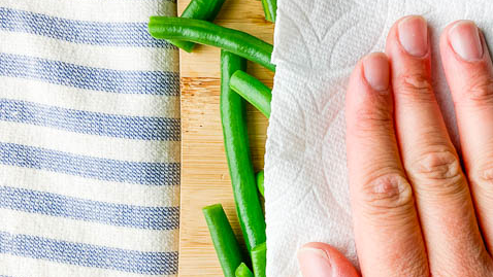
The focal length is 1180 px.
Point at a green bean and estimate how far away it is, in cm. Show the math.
Location: (240, 153)
Edges: (224, 50), (253, 246)
Span in the image = sqrt((253 - 224)^2 + (246 - 50)^2) = 198 px
Physical span: about 6.3 cm
Depth = focal length * physical span / span in the image = 1180 * 6.3 / 198 = 37.5 cm
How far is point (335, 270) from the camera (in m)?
0.32
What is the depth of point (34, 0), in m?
0.40
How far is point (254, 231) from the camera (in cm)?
37.3
